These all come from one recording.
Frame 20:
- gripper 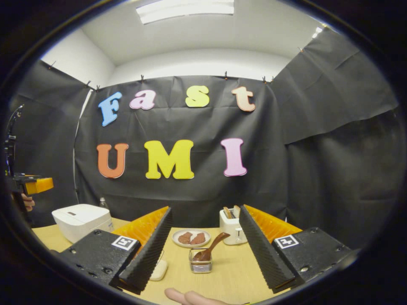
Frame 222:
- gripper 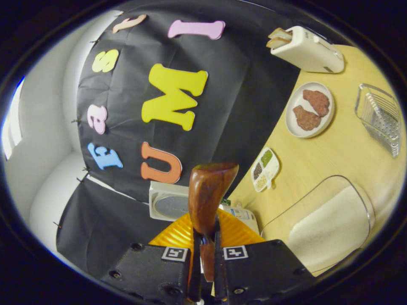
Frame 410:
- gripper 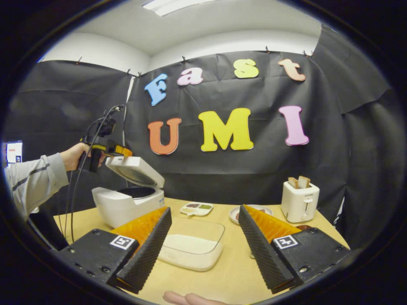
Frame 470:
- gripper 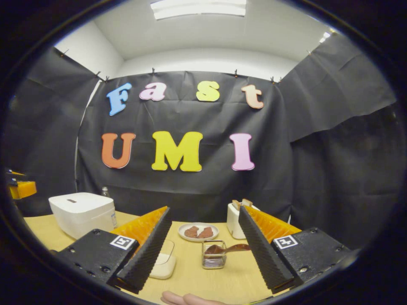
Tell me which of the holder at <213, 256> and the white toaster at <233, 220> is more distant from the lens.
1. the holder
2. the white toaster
2.

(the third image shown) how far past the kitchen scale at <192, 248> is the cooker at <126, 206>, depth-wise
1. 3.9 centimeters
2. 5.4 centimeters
2.

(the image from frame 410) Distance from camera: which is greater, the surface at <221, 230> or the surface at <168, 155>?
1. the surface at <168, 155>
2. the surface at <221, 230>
1.

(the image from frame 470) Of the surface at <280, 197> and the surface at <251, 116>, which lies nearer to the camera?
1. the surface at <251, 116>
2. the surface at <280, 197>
2.

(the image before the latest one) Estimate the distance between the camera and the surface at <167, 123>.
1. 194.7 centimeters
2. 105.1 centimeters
2.

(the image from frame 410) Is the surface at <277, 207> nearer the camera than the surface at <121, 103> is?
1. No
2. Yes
2.

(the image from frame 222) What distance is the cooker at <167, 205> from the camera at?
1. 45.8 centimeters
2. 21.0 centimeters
1.

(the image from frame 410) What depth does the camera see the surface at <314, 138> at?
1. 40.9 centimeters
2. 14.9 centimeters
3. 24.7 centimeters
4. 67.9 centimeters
4.

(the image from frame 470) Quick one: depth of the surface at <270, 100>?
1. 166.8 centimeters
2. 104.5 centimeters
2.

